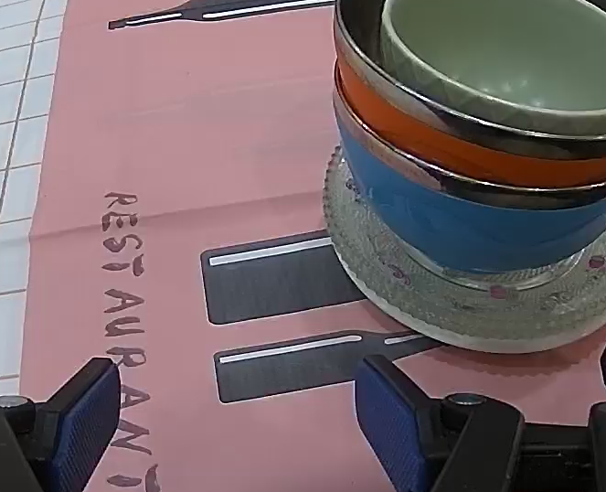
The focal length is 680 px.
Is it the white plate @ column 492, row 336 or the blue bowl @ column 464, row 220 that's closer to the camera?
the blue bowl

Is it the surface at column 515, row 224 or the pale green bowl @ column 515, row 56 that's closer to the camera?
the surface at column 515, row 224

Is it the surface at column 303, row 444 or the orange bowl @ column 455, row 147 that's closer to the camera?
the orange bowl @ column 455, row 147

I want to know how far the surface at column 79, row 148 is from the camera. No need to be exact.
14 in

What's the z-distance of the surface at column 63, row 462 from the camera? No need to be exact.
4 in

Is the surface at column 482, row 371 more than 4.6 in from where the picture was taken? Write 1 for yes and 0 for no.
1

